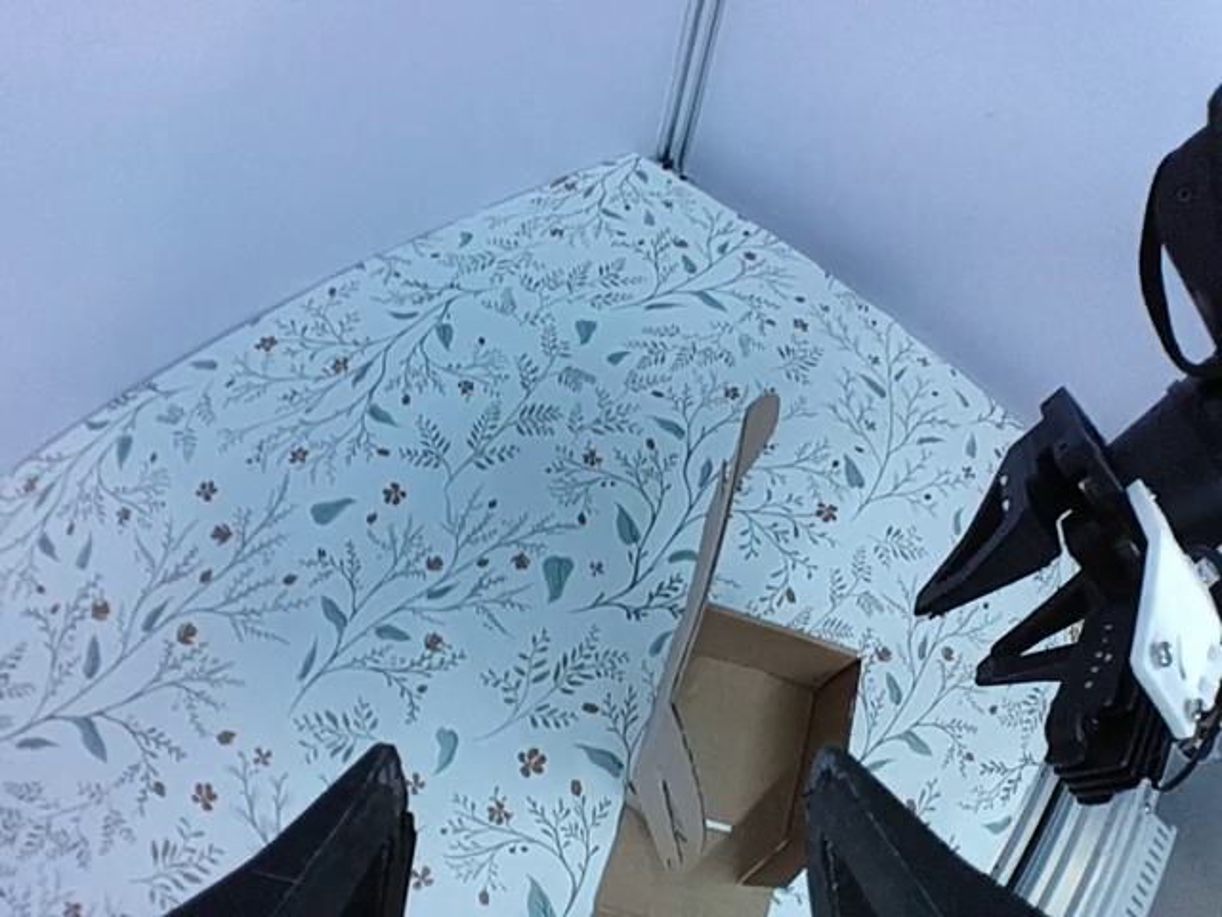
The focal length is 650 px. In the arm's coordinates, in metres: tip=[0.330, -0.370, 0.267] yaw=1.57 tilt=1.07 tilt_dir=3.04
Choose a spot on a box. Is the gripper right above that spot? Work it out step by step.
Box: pixel (753, 692)
Going straight down, the gripper lands at: (520, 834)
Error right in the image ≈ 0.140 m
Error up in the image ≈ 0.089 m
Image right, in the arm's axes = (cos(yaw), sin(yaw)) = (cos(1.57), sin(1.57)) = (0.001, 1.000)
Image up, in the arm's axes = (-sin(yaw), cos(yaw)) = (-1.000, 0.001)
Move = error right × image right + error up × image up = 0.140 × (0.001, 1.000) + 0.089 × (-1.000, 0.001) = (-0.089, 0.140) m
Goal = tip + move = (0.330, -0.370) + (-0.089, 0.140) = (0.241, -0.230) m
Distance to move = √((-0.089)² + 0.140²) = 0.166 m
Lined up (within 0.02 m)? 0.166 ≥ 0.02, so no
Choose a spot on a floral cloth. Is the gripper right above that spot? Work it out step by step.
Floral cloth: pixel (401, 514)
Going straight down, the gripper lands at: (520, 834)
Error right in the image ≈ -0.091 m
Error up in the image ≈ 0.199 m
Image right, in the arm's axes = (cos(yaw), sin(yaw)) = (cos(1.57), sin(1.57)) = (0.001, 1.000)
Image up, in the arm's axes = (-sin(yaw), cos(yaw)) = (-1.000, 0.001)
Move = error right × image right + error up × image up = -0.091 × (0.001, 1.000) + 0.199 × (-1.000, 0.001) = (-0.199, -0.091) m
Goal = tip + move = (0.330, -0.370) + (-0.199, -0.091) = (0.131, -0.461) m
Distance to move = √((-0.199)² + (-0.091)²) = 0.219 m
Lined up (within 0.02 m)? 0.219 ≥ 0.02, so no
